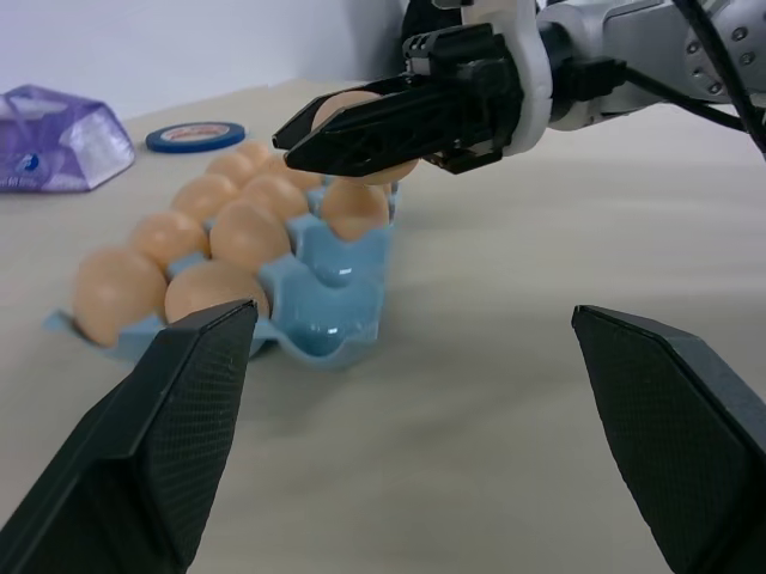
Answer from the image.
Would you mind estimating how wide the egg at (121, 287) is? I'd estimate 3.9 cm.
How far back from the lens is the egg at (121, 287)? That's 19.7 cm.
